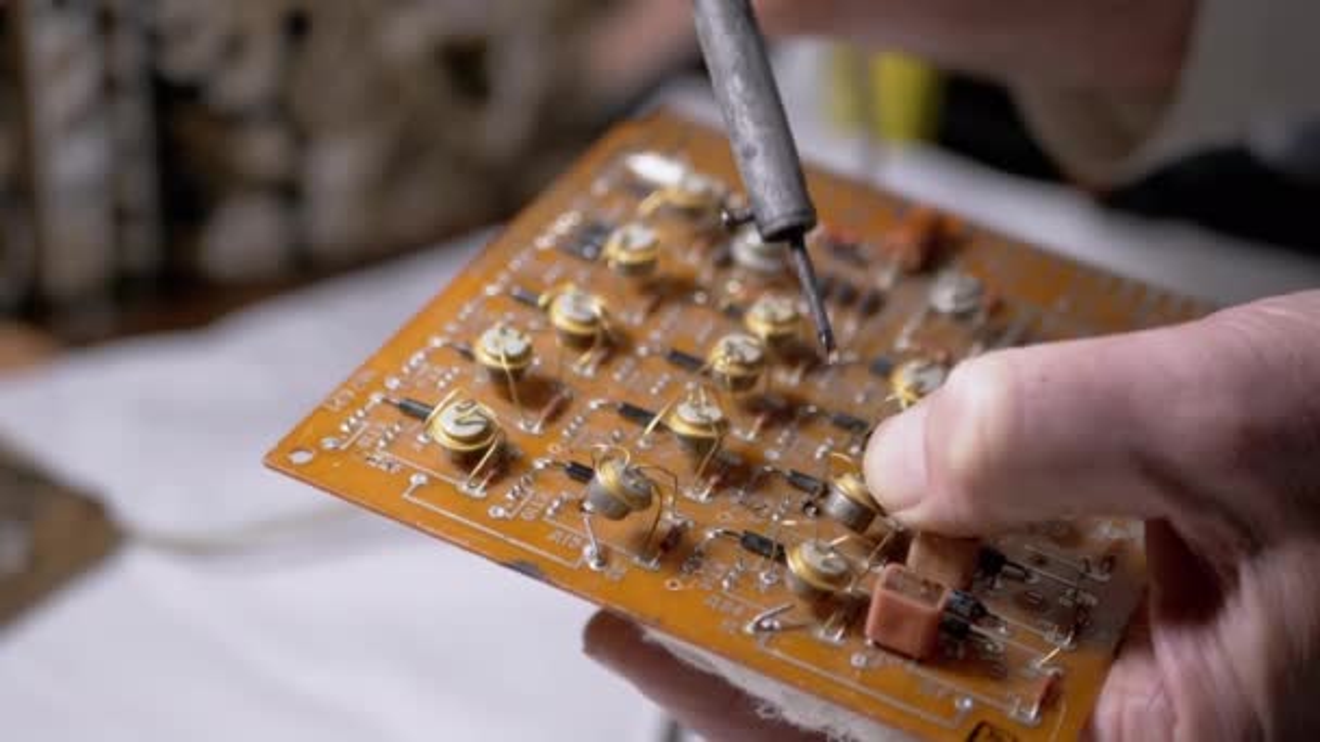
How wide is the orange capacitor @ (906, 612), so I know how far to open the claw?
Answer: Best guess: 0.010m.
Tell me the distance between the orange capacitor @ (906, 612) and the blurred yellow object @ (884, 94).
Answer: Looks like 0.281m.
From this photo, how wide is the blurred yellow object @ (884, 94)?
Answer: Something like 0.028m.
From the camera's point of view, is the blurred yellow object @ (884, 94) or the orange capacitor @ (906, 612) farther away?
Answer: The blurred yellow object is further.
